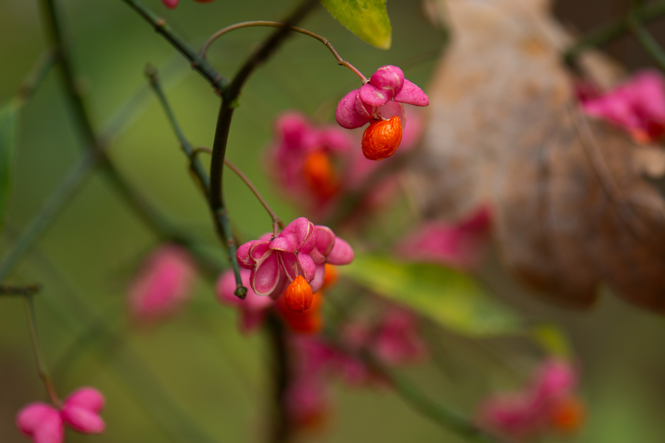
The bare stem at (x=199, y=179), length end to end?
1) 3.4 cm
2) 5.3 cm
1
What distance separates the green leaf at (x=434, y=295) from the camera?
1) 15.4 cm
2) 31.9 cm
1
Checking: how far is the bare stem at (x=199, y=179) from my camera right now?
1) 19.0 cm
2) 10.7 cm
2
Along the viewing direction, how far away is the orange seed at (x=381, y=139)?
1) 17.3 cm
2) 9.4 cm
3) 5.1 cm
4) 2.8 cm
2
